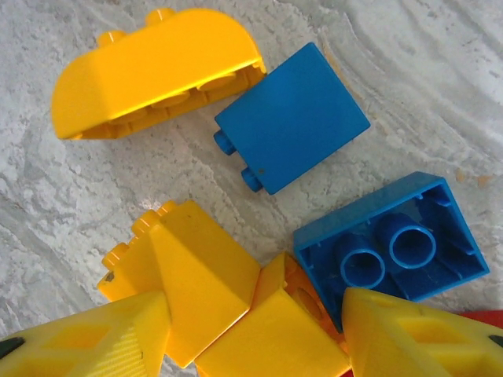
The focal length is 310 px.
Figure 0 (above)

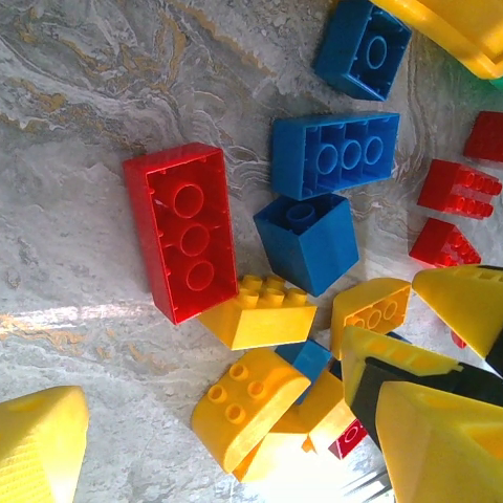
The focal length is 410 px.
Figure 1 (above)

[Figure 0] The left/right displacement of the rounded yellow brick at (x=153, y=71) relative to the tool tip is 1 in left.
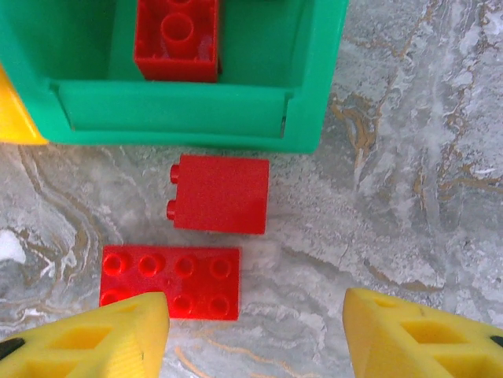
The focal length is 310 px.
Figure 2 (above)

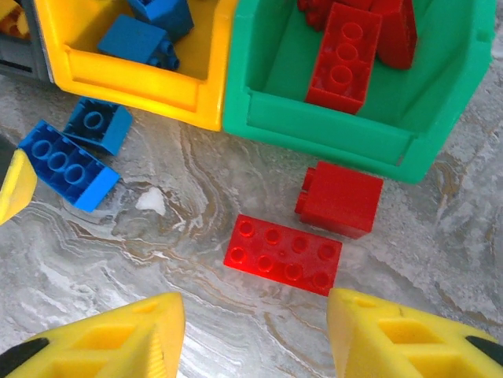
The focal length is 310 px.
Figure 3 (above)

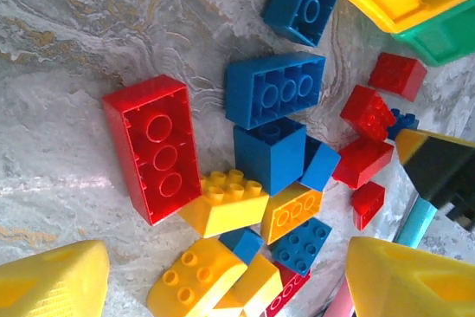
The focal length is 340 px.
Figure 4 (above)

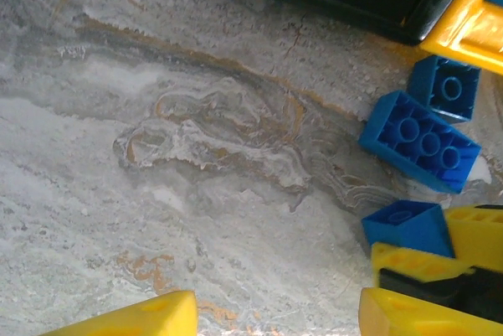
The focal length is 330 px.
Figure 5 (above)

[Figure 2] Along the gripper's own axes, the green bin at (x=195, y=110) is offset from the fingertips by 1 in left, 2 in up and 2 in forward.
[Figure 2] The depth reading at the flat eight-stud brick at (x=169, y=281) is 5 in.
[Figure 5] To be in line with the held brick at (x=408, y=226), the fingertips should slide 3 in right.
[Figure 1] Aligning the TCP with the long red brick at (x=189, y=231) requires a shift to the left.
